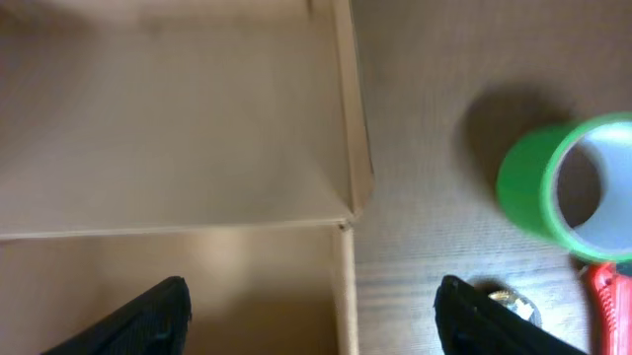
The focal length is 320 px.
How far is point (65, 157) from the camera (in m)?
0.158
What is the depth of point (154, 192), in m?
0.151
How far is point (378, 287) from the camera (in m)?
0.248
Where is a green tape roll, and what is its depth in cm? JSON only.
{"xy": [597, 241], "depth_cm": 21.3}
